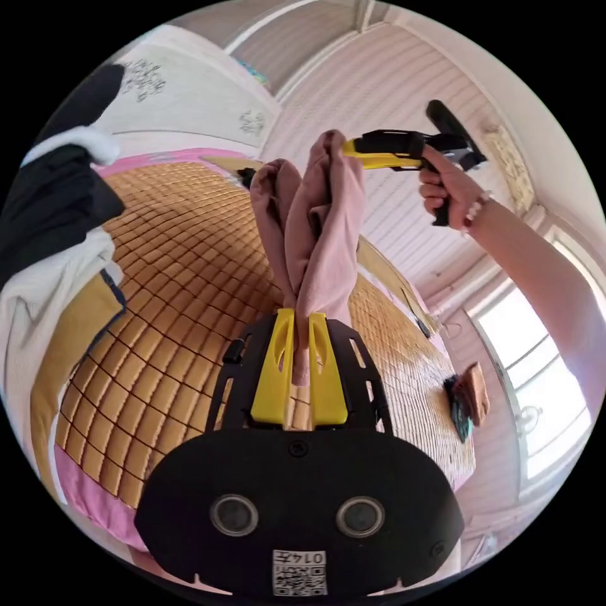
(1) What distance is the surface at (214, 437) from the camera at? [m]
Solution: 0.046 metres
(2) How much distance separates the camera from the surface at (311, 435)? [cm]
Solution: 5.0 centimetres
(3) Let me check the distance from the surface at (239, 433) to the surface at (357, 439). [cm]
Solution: 3.9 centimetres
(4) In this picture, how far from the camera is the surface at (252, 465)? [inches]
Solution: 1.6 inches
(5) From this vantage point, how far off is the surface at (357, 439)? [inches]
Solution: 1.9 inches
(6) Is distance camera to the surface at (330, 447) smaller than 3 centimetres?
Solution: no
